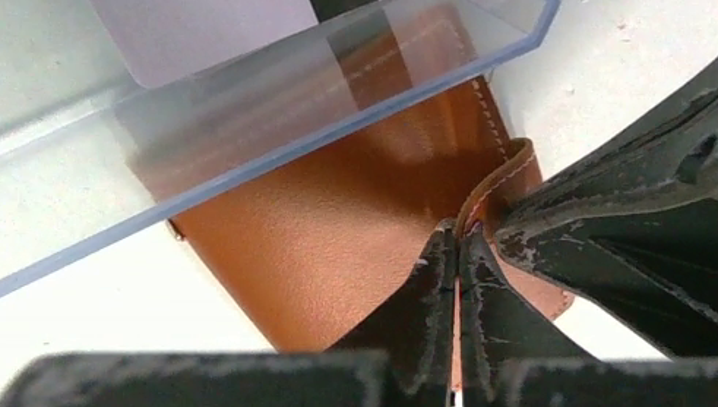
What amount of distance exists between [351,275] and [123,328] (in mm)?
60

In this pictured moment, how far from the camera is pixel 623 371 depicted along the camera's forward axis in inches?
1.27

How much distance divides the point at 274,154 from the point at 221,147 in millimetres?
12

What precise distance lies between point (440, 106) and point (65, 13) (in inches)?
3.09

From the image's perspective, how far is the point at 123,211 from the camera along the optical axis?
156 mm

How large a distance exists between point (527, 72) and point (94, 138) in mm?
104

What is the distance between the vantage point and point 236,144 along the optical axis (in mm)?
138

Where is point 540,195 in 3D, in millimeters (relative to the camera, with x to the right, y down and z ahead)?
(43, -2, 143)

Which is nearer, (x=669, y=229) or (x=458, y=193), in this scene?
(x=669, y=229)

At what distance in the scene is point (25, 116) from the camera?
141 mm

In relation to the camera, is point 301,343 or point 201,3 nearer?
point 201,3

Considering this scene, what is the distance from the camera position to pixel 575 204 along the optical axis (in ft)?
0.40

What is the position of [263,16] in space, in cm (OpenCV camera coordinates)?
(-1.8, -3.5, 12.2)

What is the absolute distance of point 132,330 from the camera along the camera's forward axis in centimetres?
17.2

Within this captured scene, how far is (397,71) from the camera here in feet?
0.45

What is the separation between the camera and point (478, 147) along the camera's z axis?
5.90 inches

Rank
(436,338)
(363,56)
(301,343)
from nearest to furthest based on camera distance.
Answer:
(436,338) < (363,56) < (301,343)

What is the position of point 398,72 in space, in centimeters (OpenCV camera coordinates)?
(0.9, -2.8, 13.6)

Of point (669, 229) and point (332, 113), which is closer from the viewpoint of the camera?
point (669, 229)

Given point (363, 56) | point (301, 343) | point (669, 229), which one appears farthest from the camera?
point (301, 343)

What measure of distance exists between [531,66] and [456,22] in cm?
3.0

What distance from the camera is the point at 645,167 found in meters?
0.10

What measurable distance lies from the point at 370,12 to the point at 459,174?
44mm
